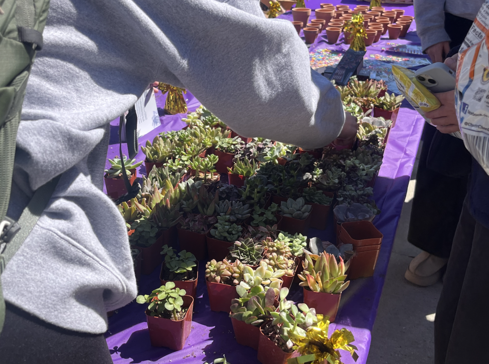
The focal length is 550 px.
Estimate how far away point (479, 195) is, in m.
0.892
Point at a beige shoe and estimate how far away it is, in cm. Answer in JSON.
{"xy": [425, 269], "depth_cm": 146.1}
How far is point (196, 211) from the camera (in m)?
1.289
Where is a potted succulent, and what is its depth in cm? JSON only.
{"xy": [323, 283], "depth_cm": 106.2}
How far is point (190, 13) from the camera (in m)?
0.810
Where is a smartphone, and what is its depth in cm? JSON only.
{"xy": [437, 77], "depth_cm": 95.6}
